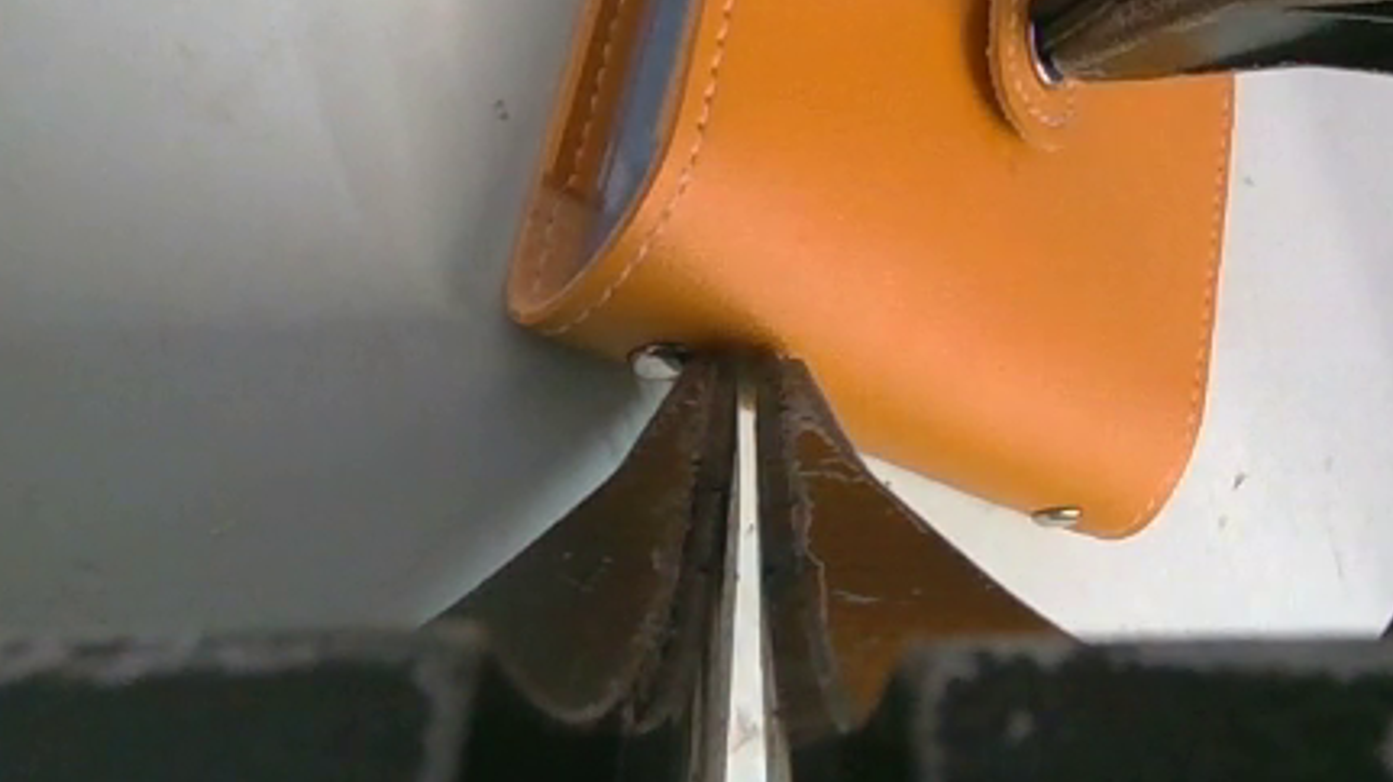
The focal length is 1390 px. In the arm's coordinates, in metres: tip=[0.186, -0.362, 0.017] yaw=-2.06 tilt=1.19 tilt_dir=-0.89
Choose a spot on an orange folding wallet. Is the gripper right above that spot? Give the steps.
Orange folding wallet: at (835, 195)
Going straight down, the gripper lands at: (679, 392)
Error right in the picture ≈ 0.003 m
Error up in the picture ≈ 0.021 m
Picture right, in the arm's axes = (cos(yaw), sin(yaw)) = (cos(-2.06), sin(-2.06)) = (-0.470, -0.883)
Picture up, in the arm's axes = (-sin(yaw), cos(yaw)) = (0.883, -0.470)
Move = error right · picture right + error up · picture up = 0.003 · (-0.470, -0.883) + 0.021 · (0.883, -0.470) = (0.017, -0.013) m
New position = tip + move = (0.186, -0.362) + (0.017, -0.013) = (0.203, -0.375) m
Length of the move = √(0.017² + (-0.013)²) = 0.021 m
Lined up (within 0.02 m)? 0.021 ≥ 0.02, so no
